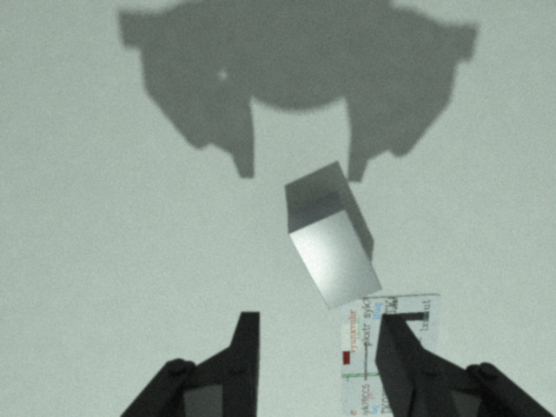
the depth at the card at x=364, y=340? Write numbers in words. Twenty-one centimetres
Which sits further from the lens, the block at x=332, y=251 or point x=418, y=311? Point x=418, y=311
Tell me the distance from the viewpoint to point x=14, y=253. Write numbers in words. Twenty centimetres
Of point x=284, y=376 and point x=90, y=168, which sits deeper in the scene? Point x=284, y=376
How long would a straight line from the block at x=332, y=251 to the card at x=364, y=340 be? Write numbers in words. Eight centimetres
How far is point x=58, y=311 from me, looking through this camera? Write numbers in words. Twenty-one centimetres
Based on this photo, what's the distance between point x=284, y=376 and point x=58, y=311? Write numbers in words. Thirteen centimetres
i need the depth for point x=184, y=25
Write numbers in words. Fifteen centimetres
